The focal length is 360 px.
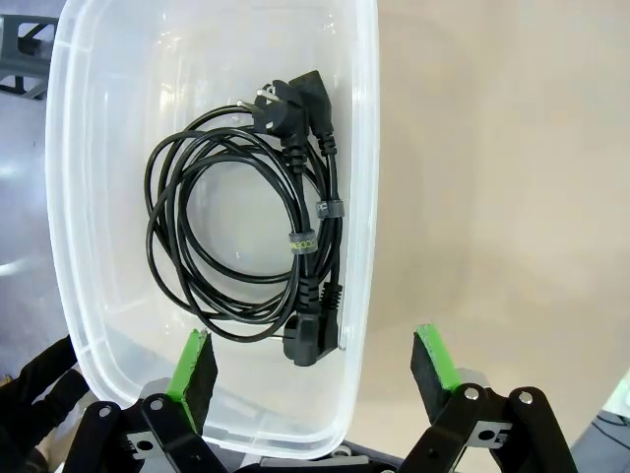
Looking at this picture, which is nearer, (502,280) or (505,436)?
(505,436)

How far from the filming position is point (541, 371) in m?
0.289

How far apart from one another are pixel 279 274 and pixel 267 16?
209 mm

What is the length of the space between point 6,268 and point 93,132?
84.67 inches

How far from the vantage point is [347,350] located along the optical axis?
0.195 meters

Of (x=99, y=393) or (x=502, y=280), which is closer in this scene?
(x=99, y=393)

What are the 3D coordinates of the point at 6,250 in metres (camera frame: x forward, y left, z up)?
(1.528, 1.790, -0.040)

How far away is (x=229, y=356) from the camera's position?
1.058ft

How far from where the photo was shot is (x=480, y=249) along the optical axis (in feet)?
0.901

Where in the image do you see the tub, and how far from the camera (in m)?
(364,147), 0.168 m

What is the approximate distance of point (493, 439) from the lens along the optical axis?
8.8 centimetres

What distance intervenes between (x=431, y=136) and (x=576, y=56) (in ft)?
0.537

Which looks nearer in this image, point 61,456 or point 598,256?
point 598,256

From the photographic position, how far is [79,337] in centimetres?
22.4

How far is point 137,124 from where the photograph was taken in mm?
269

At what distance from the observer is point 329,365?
32.0 centimetres

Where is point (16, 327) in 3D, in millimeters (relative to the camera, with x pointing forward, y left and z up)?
(1673, 1905, -536)

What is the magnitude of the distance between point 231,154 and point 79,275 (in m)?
0.145
